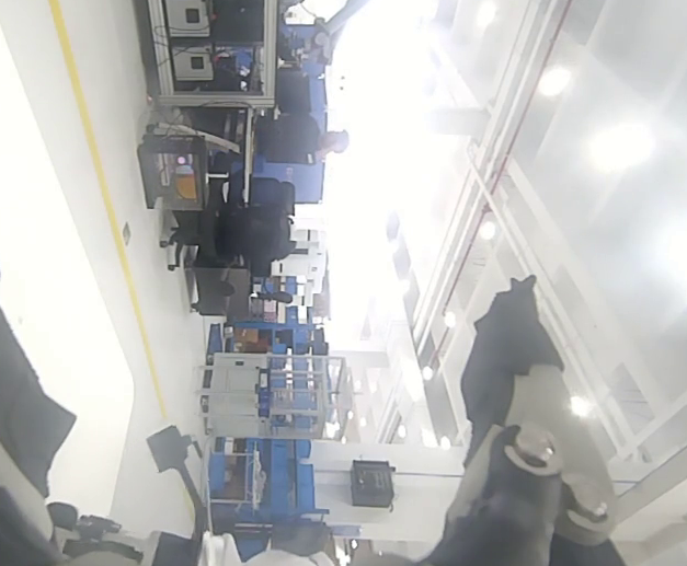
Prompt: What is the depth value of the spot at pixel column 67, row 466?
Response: Depth: 57.2 cm.

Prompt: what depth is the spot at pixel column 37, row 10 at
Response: It's 160.5 cm away.

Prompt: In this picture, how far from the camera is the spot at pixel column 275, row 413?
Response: Close to 595.3 cm.

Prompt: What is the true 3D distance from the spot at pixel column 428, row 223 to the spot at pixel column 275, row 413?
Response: roughly 350.2 cm

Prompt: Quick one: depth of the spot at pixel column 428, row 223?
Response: Close to 740.6 cm.

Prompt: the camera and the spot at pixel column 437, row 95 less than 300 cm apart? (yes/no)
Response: No

